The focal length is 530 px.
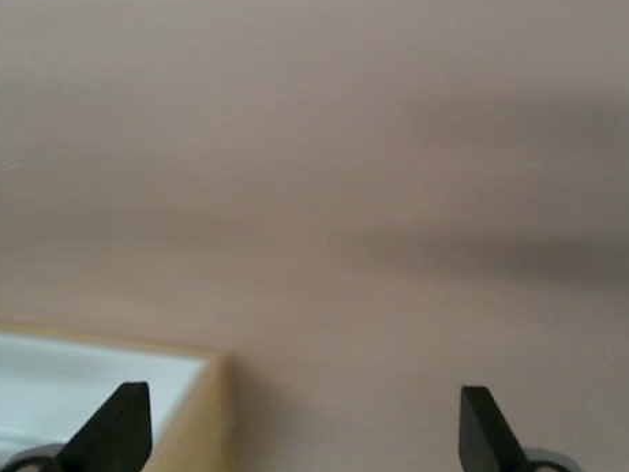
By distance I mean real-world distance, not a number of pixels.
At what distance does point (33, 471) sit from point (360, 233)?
284mm

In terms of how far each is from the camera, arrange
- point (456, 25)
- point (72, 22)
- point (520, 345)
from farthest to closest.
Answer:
point (520, 345), point (72, 22), point (456, 25)

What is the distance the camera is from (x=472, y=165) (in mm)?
343

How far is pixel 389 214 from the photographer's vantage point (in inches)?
14.46

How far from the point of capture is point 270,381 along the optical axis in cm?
44.5

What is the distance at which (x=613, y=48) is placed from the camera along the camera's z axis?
0.980 feet

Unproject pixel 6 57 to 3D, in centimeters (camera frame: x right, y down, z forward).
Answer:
(-21.7, -12.6, 37.6)

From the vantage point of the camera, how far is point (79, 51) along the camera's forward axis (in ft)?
1.19

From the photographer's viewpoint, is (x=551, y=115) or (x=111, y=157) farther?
(x=111, y=157)

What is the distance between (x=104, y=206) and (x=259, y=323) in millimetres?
149

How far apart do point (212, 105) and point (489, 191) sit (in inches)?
7.74

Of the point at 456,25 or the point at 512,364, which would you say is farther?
the point at 512,364

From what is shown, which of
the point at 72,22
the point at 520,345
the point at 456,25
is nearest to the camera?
the point at 456,25

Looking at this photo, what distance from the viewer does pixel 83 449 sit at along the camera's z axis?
0.397 ft

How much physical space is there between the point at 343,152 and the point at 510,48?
12.5cm

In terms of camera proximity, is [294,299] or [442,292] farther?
[294,299]

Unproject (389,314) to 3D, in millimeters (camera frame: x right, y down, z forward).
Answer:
(57, 59, 399)

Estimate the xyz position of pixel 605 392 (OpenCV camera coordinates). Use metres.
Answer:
(0.219, 0.118, 0.391)

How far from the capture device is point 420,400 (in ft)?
1.39

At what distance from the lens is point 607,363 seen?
38.1 centimetres

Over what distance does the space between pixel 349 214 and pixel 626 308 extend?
0.21 m

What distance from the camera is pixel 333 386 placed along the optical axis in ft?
1.43

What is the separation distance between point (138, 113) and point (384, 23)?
0.594 ft
